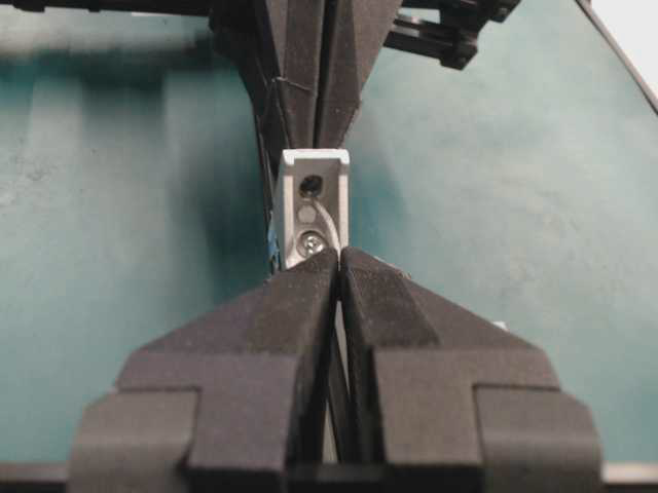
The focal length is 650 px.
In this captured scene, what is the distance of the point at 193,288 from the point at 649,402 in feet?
0.534

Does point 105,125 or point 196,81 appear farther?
point 196,81

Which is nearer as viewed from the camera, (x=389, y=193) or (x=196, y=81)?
(x=389, y=193)

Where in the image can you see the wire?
(326, 218)

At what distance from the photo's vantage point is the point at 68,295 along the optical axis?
0.216 meters

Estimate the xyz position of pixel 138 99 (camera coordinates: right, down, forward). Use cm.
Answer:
(-7.8, -6.2, 28.3)

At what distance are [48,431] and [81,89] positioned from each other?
0.724ft

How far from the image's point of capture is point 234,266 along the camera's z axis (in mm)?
233

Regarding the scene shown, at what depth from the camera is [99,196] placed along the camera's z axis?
0.245 metres

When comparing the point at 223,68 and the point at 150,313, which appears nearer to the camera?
the point at 150,313

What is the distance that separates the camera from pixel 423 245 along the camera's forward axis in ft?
0.833

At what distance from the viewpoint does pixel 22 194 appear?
0.240 m

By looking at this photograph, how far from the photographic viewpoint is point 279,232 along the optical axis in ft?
0.638

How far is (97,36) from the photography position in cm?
30.6

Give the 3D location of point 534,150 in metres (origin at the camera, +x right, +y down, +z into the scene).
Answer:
(0.099, -0.042, 0.300)

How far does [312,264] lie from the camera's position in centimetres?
11.9

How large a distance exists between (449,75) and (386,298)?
259mm

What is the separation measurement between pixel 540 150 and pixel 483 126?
0.091 feet
